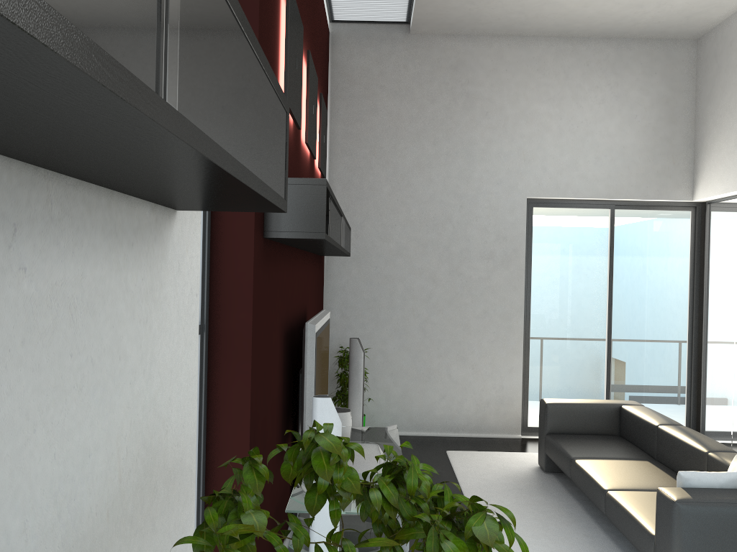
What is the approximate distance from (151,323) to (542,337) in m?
6.23

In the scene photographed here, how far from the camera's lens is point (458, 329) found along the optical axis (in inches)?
282

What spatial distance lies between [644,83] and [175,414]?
693 centimetres

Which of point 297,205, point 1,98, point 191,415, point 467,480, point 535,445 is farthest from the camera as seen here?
point 535,445

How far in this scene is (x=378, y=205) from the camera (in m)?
7.15

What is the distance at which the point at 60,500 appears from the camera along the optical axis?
1.13m

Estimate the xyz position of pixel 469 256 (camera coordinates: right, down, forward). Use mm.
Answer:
(1133, -214, 7150)

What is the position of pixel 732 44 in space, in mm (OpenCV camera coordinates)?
(3651, -2322, 6405)

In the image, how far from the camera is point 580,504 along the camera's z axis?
5.07 meters

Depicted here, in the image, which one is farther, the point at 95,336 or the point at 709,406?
the point at 709,406

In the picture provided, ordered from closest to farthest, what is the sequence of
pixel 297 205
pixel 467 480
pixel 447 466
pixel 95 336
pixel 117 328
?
pixel 95 336 < pixel 117 328 < pixel 297 205 < pixel 467 480 < pixel 447 466

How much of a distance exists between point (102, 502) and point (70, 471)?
0.60 ft

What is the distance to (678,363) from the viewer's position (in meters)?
7.27

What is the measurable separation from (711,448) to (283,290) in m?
3.11

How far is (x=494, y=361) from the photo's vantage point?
7157mm

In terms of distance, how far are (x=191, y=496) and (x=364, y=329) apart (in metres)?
5.21

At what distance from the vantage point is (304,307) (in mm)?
5132

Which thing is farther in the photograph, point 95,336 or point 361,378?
point 361,378

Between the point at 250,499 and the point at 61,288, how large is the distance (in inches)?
21.5

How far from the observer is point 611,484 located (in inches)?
174

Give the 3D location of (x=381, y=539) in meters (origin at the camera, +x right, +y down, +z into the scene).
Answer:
(0.02, 0.43, 1.04)

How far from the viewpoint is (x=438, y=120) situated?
7143 millimetres
